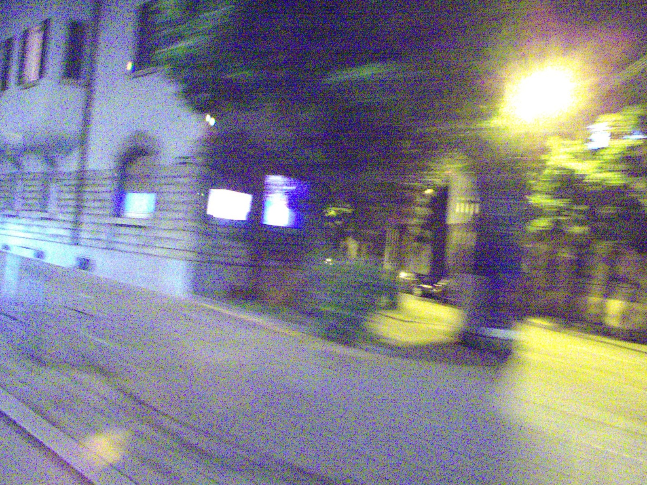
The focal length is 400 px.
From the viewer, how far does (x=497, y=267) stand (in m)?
7.95

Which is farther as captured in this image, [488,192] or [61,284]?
[61,284]

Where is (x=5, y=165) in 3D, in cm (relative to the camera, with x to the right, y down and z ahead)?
(-1068, -250, 1427)

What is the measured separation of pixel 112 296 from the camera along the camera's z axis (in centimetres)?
809

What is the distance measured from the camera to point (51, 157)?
12.5m

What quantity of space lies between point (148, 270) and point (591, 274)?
19787 millimetres

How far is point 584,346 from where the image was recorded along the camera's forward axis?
11.9 metres

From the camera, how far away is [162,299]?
8384mm

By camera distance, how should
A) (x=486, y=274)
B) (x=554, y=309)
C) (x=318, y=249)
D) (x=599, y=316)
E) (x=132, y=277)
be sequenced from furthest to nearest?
1. (x=554, y=309)
2. (x=599, y=316)
3. (x=132, y=277)
4. (x=486, y=274)
5. (x=318, y=249)

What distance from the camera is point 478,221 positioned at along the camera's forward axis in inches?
324

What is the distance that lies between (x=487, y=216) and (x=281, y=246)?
4.88 m

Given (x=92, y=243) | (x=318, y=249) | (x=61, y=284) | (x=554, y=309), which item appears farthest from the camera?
(x=554, y=309)

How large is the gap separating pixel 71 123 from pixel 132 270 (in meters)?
4.78

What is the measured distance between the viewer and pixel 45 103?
1131cm

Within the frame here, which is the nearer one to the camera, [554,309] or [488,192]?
[488,192]

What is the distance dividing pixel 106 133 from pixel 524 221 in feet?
34.5

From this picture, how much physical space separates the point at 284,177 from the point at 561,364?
749 centimetres

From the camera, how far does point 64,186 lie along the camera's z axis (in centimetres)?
1201

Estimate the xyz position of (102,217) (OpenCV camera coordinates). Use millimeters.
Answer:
(-5666, -613, 10698)

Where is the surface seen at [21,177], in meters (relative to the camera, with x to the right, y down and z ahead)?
(-9.75, -2.01, 13.64)

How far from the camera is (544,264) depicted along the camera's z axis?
2106cm

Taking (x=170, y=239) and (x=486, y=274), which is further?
(x=170, y=239)

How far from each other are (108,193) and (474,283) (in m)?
9.22
